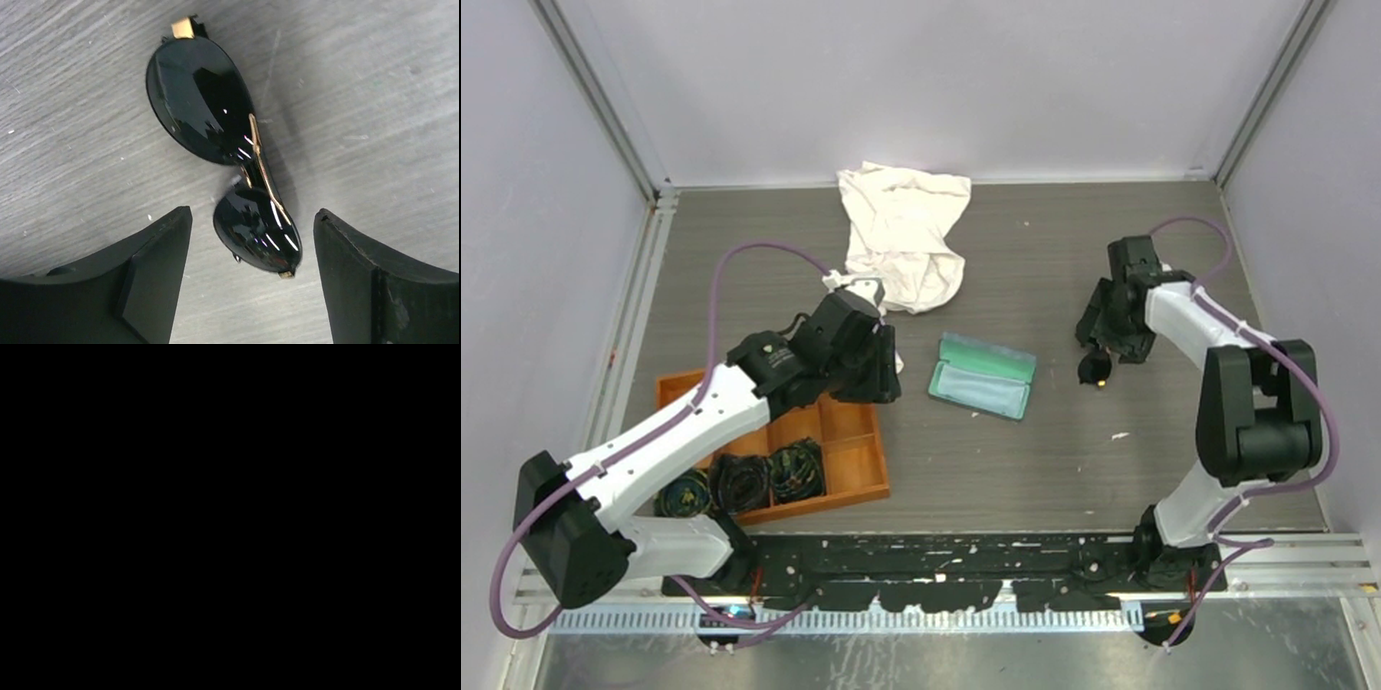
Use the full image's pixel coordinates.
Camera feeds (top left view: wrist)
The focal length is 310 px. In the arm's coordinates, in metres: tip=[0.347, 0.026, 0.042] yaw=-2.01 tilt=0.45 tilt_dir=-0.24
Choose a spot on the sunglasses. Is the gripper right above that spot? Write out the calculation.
Sunglasses: pixel (223, 140)
Going straight down, the gripper lands at: (251, 203)
Gap right in the picture ≈ -0.013 m
Gap up in the picture ≈ 0.034 m
Picture right, in the arm's axes = (cos(yaw), sin(yaw)) = (cos(-2.01), sin(-2.01)) = (-0.425, -0.905)
Picture up, in the arm's axes = (-sin(yaw), cos(yaw)) = (0.905, -0.425)
Move = gap right × picture right + gap up × picture up = -0.013 × (-0.425, -0.905) + 0.034 × (0.905, -0.425) = (0.036, -0.003) m
New position = tip + move = (0.347, 0.026) + (0.036, -0.003) = (0.383, 0.023) m
Distance to move = √(0.036² + (-0.003)²) = 0.036 m
Lined up (within 0.02 m)? 0.036 ≥ 0.02, so no
